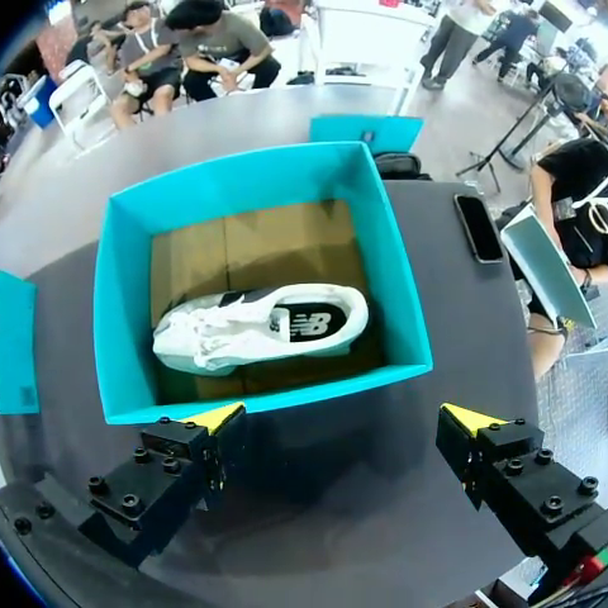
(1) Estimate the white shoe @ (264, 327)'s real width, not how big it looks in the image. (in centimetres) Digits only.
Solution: 8.0
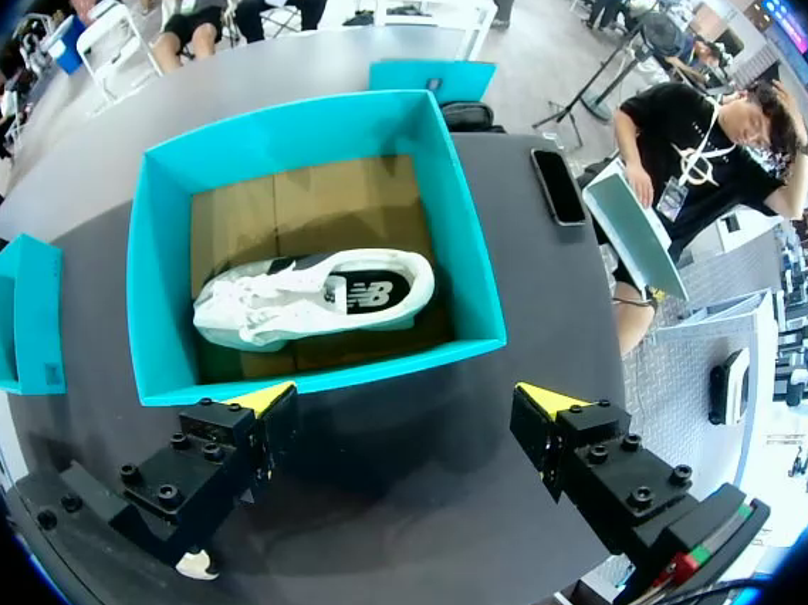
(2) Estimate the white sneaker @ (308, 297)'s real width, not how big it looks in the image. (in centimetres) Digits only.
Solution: 7.9
